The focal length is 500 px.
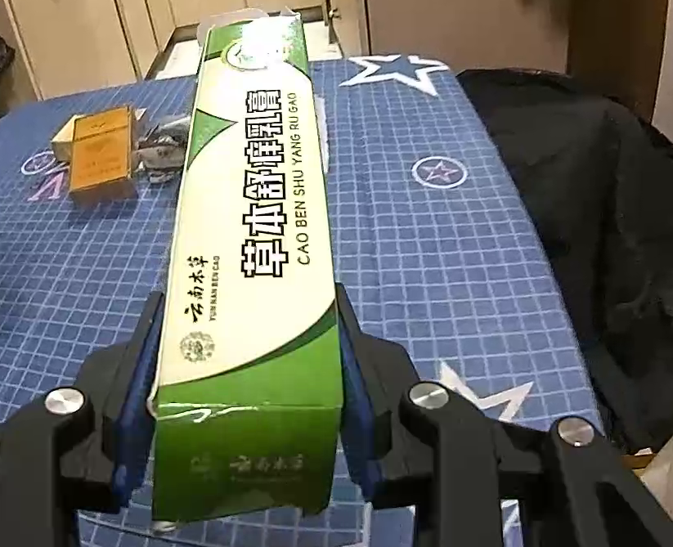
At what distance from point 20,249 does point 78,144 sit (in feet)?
0.345

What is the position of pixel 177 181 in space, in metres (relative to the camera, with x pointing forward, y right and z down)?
(0.380, -0.127, -0.072)

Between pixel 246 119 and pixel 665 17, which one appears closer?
pixel 246 119

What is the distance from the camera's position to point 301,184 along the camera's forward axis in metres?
0.118

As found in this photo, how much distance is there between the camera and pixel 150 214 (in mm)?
353

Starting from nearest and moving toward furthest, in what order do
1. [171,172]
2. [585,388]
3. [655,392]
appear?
[585,388] < [171,172] < [655,392]

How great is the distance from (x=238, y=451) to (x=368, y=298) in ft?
0.650

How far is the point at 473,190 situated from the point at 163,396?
0.977 ft

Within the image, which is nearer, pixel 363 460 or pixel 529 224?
pixel 363 460

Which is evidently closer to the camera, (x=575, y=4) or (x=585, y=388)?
(x=585, y=388)

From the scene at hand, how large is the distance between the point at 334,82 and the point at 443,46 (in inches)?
25.44

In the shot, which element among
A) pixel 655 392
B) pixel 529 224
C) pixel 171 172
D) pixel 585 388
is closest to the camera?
pixel 585 388

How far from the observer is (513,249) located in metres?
0.298

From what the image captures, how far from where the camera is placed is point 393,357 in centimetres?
9.8

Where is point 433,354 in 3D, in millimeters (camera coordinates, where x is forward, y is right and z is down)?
(252, 50, 42)

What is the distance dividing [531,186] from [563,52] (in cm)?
54.7

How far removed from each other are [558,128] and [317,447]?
78.8cm

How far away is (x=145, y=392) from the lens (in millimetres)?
87

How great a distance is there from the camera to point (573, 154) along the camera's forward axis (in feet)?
2.339

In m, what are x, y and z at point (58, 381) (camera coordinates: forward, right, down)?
(0.246, -0.151, 0.067)

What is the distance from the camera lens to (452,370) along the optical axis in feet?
0.797

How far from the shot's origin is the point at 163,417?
3.33 inches

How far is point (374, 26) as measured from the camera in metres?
0.980
